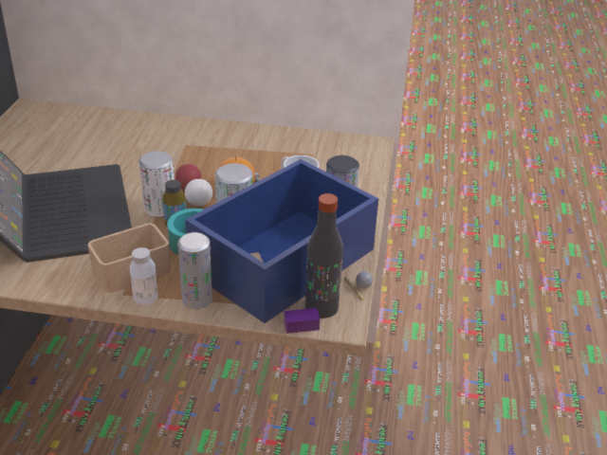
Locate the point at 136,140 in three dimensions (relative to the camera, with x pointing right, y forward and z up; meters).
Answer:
(-0.393, 1.884, 0.204)

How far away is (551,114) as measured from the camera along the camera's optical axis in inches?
139.57

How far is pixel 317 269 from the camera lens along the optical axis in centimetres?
134.1

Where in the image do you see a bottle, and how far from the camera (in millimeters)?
[143, 277], 1380 millimeters

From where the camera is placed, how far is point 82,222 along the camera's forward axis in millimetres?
1590

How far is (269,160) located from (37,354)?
0.943 m

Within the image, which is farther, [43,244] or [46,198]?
[46,198]

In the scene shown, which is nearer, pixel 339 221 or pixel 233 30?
pixel 339 221

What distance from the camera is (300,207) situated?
1.652m

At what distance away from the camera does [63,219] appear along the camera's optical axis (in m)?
1.595

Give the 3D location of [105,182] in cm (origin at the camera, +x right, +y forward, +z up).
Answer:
(-42.2, 171.2, 9.6)

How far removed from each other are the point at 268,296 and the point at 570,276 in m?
1.563

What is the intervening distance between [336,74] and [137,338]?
98.5 centimetres

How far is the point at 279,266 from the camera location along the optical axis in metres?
1.343

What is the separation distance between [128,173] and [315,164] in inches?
16.50

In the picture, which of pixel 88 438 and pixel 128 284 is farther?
pixel 88 438

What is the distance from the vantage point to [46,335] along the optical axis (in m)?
2.317

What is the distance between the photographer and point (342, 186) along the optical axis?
153.5 centimetres
